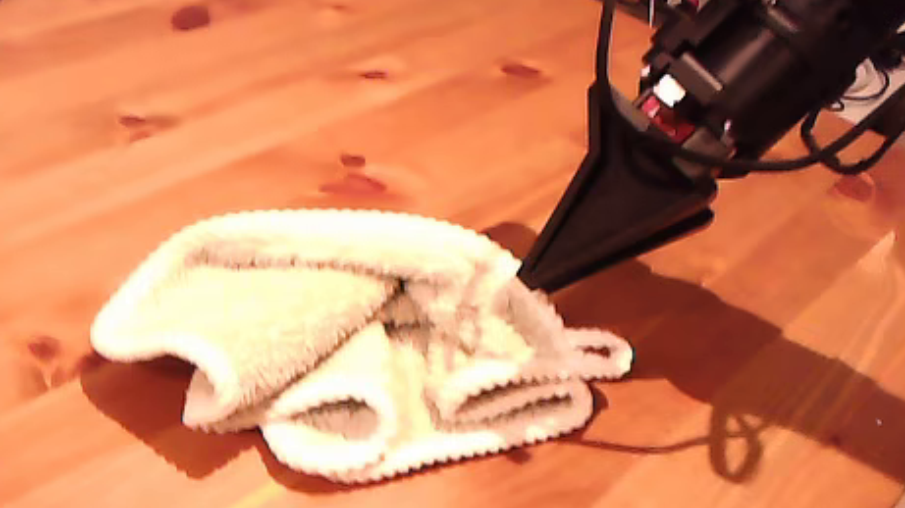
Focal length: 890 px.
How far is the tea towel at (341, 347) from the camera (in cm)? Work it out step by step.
Actual span ~ 23.3 cm
Opposite edges: (93, 347), (631, 347)
Apparent span = 631 - 93 = 538 px
Depth = focal length * actual span / apparent span = 890 * 23.3 / 538 = 38.5 cm
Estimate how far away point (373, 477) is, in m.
0.361
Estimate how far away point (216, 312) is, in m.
0.373
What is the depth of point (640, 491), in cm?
37.9
